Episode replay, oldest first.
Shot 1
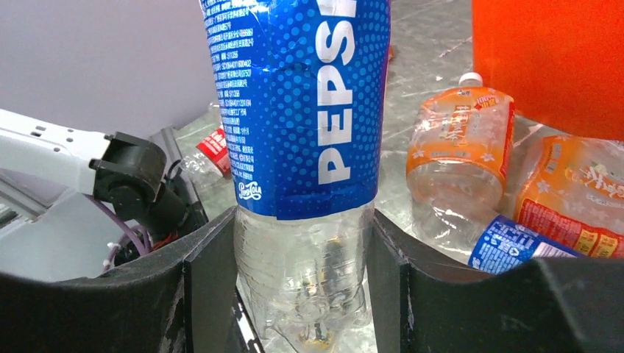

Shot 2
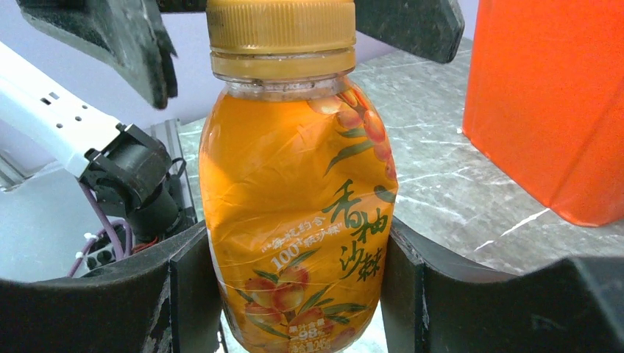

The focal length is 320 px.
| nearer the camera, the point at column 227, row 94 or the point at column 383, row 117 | the point at column 227, row 94 |
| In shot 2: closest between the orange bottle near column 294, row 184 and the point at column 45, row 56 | the orange bottle near column 294, row 184 |
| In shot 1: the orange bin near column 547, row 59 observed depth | 0.348 m |
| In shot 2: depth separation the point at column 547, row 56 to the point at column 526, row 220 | 0.070 m |
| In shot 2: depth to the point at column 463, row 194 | 0.427 m |
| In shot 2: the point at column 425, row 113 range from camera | 0.569 m |
